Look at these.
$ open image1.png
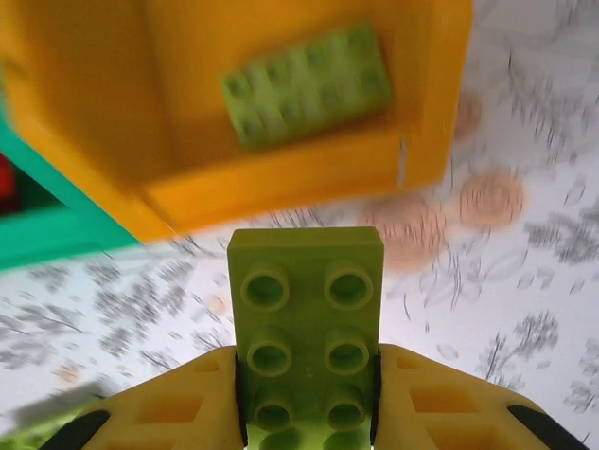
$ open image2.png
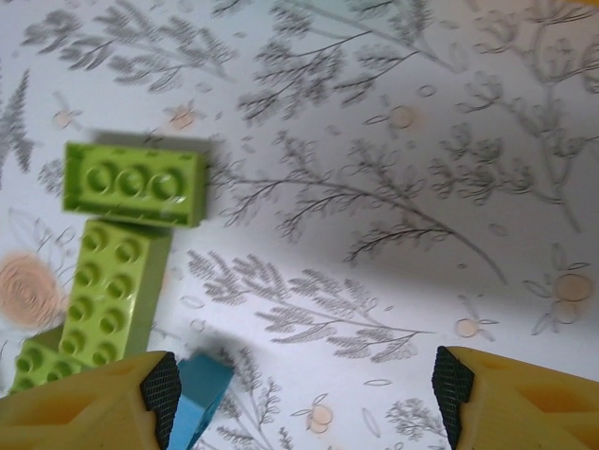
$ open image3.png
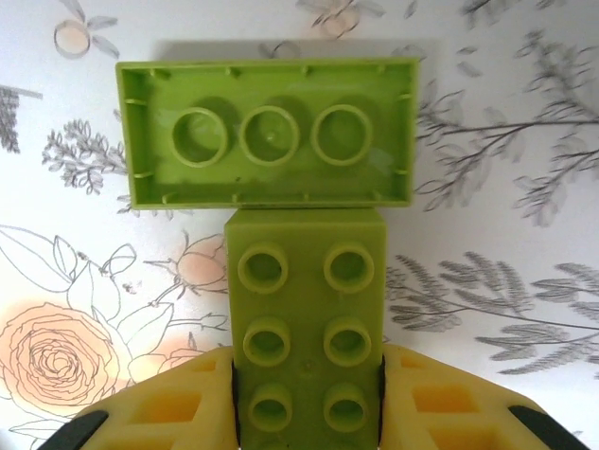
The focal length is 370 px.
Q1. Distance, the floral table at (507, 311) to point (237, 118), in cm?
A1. ~9.0 cm

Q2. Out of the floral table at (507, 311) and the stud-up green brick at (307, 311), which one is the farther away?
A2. the floral table

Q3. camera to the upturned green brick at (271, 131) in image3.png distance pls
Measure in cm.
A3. ~8.5 cm

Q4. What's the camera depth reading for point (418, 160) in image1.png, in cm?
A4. ~12.3 cm

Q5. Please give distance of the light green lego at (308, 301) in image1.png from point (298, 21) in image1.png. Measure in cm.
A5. ~13.2 cm

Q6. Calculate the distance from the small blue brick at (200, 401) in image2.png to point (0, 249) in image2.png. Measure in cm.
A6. ~13.8 cm

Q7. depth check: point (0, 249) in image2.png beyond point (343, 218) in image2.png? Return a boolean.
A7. true

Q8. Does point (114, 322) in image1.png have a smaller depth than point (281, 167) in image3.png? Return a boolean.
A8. false

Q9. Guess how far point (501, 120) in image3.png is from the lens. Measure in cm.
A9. ~9.1 cm

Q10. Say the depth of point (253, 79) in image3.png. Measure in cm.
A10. ~8.3 cm

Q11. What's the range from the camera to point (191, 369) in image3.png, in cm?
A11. ~8.0 cm

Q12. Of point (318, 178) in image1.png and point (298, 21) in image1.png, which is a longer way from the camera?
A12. point (298, 21) in image1.png

